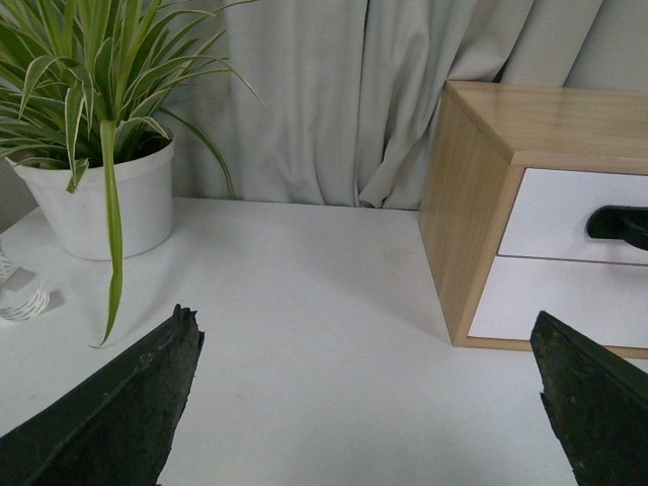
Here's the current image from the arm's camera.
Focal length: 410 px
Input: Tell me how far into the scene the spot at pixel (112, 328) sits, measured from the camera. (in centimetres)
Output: about 41.9 cm
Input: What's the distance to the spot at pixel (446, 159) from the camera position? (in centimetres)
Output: about 49.5 cm
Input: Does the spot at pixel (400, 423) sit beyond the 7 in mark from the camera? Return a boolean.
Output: true
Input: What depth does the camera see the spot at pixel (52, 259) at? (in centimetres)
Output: about 51.2 cm
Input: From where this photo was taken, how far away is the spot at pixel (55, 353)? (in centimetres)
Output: about 38.7 cm
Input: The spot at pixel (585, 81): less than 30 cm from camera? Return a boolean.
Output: false
